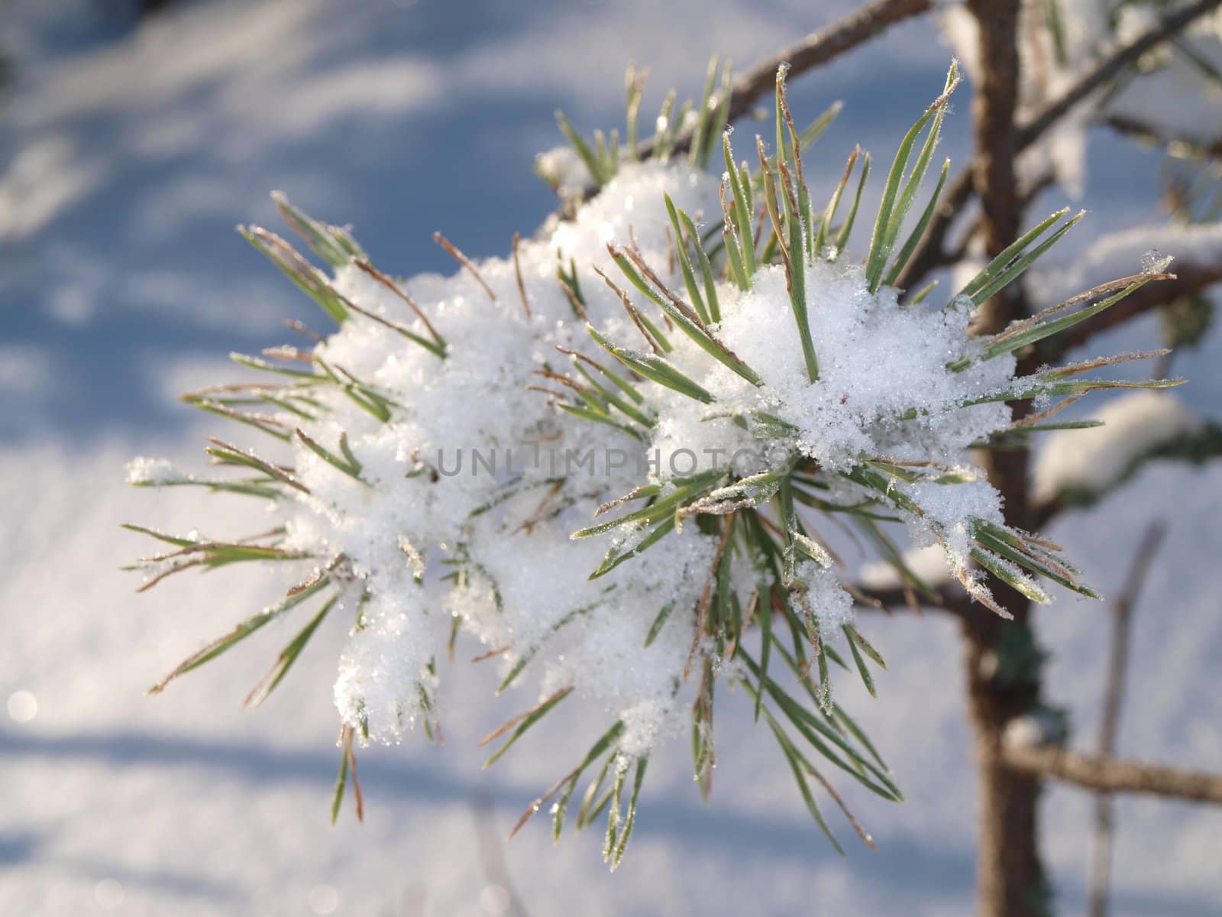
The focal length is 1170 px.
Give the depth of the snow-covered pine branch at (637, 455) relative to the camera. Roughly 23.9 centimeters from the viewpoint.
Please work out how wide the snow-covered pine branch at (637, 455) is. Approximately 13.3 centimeters.
